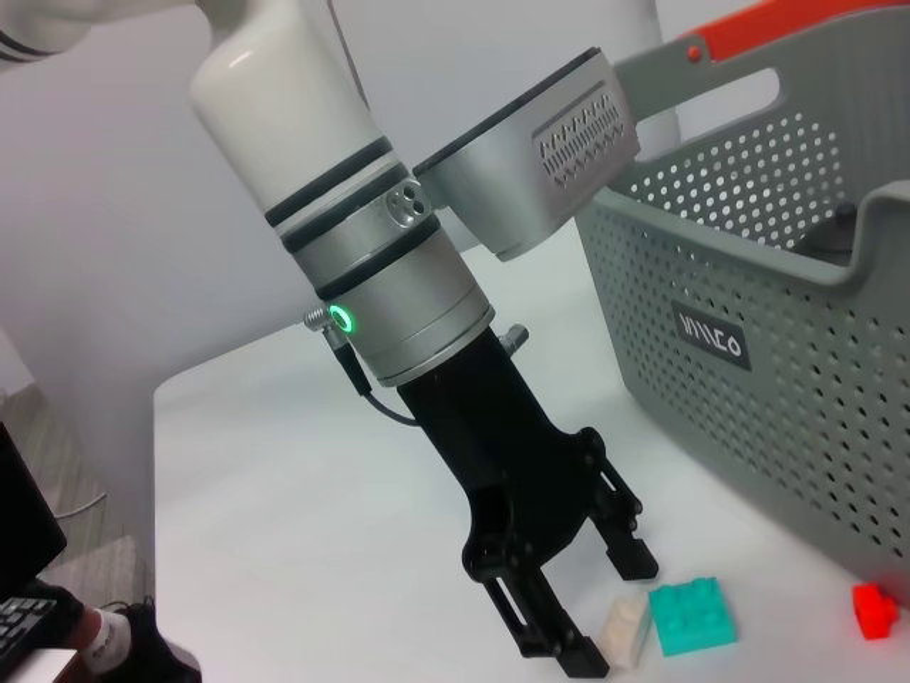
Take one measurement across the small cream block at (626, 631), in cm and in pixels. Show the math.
Real span ~ 1.8 cm
Endpoints: (605, 624), (645, 638)
Apparent span = sqrt((645 - 605)**2 + (638 - 624)**2) = 42 px
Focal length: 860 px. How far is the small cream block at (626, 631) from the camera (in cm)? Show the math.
Depth = focal length * real span / apparent span = 860 * 1.8 / 42 = 36.9 cm
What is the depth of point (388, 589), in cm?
47.2
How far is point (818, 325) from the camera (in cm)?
31.3
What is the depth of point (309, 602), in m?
0.484
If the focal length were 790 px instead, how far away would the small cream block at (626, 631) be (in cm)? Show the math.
Depth = focal length * real span / apparent span = 790 * 1.8 / 42 = 33.9 cm
